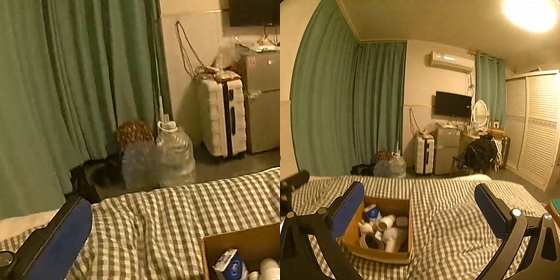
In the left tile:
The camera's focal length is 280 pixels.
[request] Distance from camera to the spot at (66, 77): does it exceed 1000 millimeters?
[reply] yep
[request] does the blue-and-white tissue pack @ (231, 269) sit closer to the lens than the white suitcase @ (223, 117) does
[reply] yep
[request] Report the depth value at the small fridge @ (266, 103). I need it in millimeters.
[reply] 2009 millimeters
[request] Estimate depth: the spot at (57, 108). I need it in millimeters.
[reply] 2258 millimeters
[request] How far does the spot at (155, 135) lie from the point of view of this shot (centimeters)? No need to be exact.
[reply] 252 centimeters
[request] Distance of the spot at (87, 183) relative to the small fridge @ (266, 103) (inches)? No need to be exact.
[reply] 60 inches
